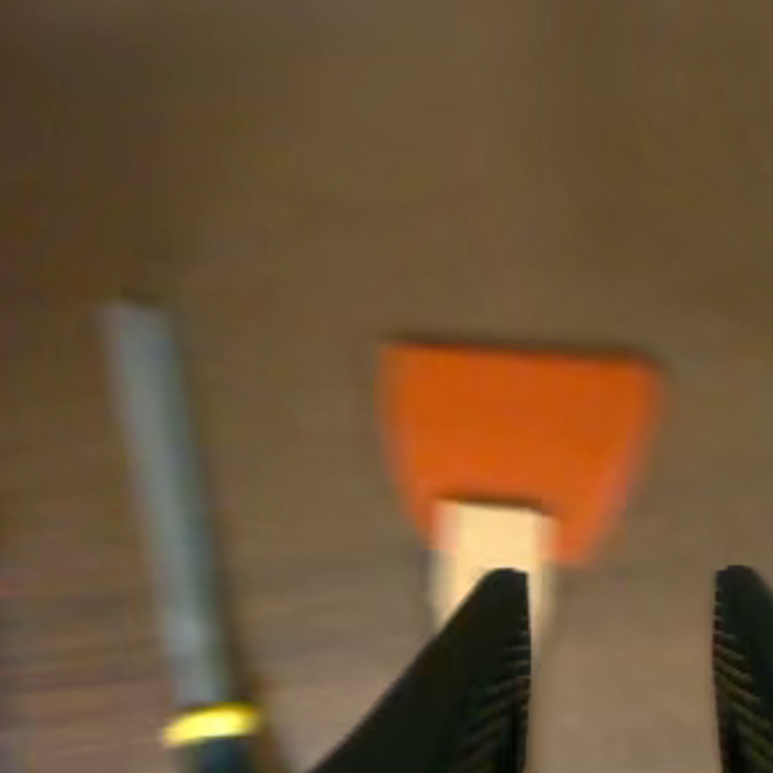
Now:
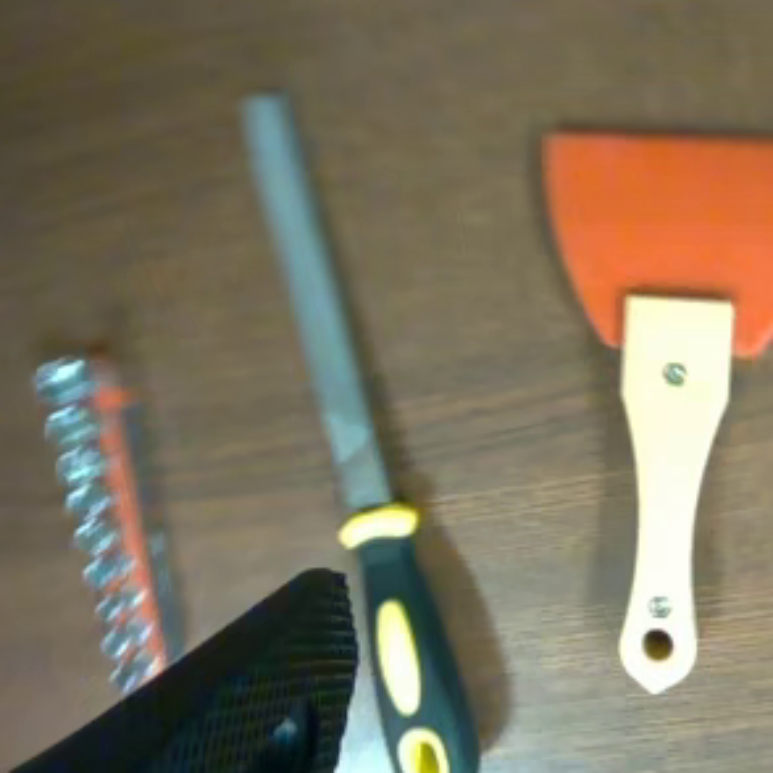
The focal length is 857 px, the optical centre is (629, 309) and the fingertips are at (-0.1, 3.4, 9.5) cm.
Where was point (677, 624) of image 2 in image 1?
out of view
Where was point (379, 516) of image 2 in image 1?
[207, 715]
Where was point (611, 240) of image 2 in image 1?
[435, 448]
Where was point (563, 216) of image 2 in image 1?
[395, 425]
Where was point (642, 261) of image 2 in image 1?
[463, 469]
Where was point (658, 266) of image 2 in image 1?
[477, 475]
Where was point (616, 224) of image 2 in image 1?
[441, 433]
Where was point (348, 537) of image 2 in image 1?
[174, 736]
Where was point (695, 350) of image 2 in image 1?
[506, 556]
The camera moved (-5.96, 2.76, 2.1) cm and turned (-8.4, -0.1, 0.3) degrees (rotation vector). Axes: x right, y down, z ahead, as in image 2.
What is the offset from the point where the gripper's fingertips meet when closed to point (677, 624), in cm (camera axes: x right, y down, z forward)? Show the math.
Match in image 1: out of view, so can't triangulate
Depth by eye ≈ 27.7 cm
Right of the camera = (x - centre x) × depth / focal length = (677 - 629) × 27.7 / 857 = 1.6 cm
Down from the camera = (y - centre y) × depth / focal length = (624 - 309) × 27.7 / 857 = 10.2 cm
From the fingertips = (right, down, depth) - fingertips = (1.6, 10.2, 27.7) - (-0.1, 3.4, 9.5) = (1.7, 6.8, 18.2) cm
Is that point where the fingertips would close? no
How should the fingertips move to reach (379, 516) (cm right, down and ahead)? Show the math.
Match in image 1: (207, 715)
Lens distortion: small
Without the rotation = (207, 715) rotated by (8.4, 0.1, -0.3) degrees = (234, 572)
Shift in x = 234 - 379 = -145 px
Pixels from centre = 234 - 629 = -395 px
Depth = (focal length × move right - pixels from centre × move ahead) / shift = (857 × (-5.96) - (-395) × 2.1) / (-145) = (-5107.72 - (-829.5)) / (-145) = -4278.22 / (-145) = 29.5 cm
Right of the camera = (x - centre x) × depth / focal length = (379 - 629) × 29.5 / 857 = -8.6 cm
Down from the camera = (y - centre y) × depth / focal length = (516 - 309) × 29.5 / 857 = 7.1 cm
From the fingertips = (right, down, depth) - fingertips = (-8.6, 7.1, 29.5) - (-0.1, 3.4, 9.5) = (-8.5, 3.7, 20.0) cm
Is that point where the fingertips would close? no
